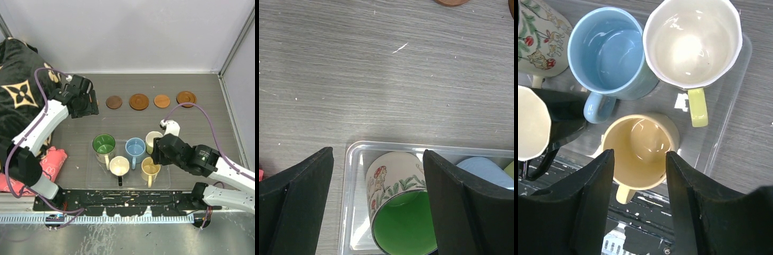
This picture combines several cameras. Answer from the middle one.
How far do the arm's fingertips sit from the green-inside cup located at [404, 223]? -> 202 millimetres
